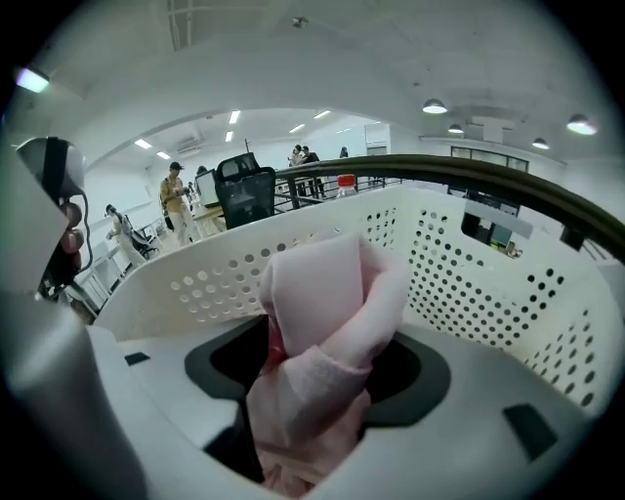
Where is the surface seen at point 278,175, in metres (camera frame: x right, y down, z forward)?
(-0.285, -0.559, 1.070)

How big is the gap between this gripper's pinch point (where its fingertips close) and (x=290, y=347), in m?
0.04

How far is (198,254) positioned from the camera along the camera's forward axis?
10.6cm

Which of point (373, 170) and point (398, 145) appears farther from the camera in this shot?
point (398, 145)

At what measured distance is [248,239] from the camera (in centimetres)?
12.3

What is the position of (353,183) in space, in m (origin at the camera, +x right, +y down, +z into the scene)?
(0.068, -0.113, 0.246)

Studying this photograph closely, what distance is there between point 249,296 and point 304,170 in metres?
0.85

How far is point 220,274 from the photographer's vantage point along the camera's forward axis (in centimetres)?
11.9

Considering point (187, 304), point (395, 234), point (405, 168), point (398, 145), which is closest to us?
point (187, 304)

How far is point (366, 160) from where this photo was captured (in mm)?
483

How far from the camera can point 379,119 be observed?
10.069 ft

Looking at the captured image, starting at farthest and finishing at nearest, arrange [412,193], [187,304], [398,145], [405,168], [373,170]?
[398,145] → [373,170] → [405,168] → [412,193] → [187,304]

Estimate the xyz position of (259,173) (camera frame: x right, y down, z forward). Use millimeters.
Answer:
(-399, -522, 949)

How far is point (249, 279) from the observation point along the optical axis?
133 mm

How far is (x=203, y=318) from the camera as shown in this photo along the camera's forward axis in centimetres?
12.7

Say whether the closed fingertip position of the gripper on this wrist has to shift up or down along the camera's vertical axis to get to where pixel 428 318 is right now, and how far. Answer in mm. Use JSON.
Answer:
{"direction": "down", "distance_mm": 67}

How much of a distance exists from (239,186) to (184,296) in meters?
1.09

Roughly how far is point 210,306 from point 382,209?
0.742 feet

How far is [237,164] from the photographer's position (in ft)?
2.99

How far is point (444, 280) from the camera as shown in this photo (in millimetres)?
160

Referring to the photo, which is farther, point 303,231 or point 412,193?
point 412,193

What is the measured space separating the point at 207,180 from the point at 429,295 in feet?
7.20

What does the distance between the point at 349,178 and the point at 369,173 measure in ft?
1.08

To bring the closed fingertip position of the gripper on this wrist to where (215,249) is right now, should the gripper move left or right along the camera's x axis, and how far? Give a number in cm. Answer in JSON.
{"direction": "left", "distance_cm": 7.9}

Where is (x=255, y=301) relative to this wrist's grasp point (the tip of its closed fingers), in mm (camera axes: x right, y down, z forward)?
(-57, 6, 38)

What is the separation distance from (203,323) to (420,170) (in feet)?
1.88

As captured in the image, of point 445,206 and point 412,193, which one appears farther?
point 412,193
